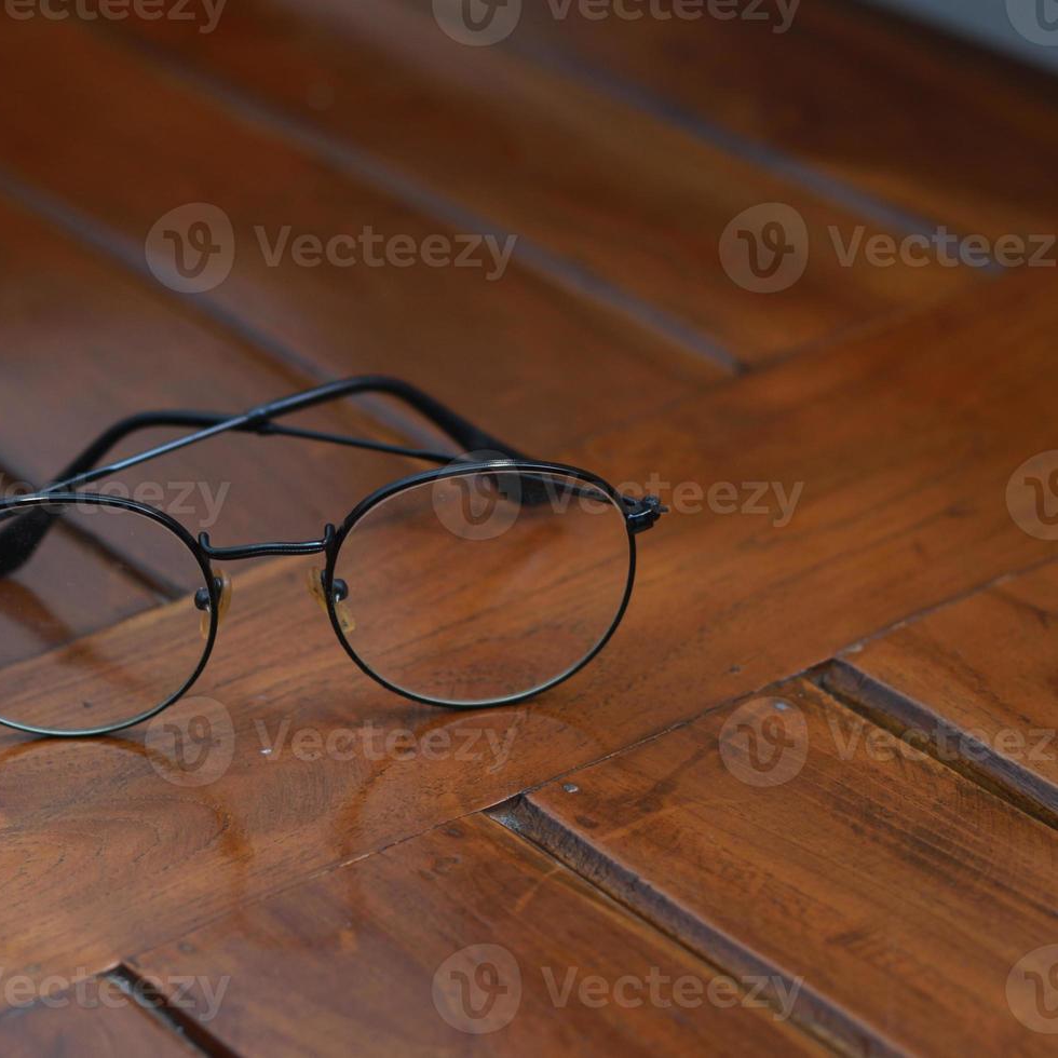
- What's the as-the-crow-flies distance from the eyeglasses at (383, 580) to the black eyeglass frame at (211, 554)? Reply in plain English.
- ~4.2 centimeters
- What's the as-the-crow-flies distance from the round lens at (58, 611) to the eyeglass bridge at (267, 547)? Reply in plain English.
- ~5.0 centimeters
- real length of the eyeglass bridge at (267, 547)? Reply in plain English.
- I'd put the eyeglass bridge at (267, 547) at 2.1 centimeters.
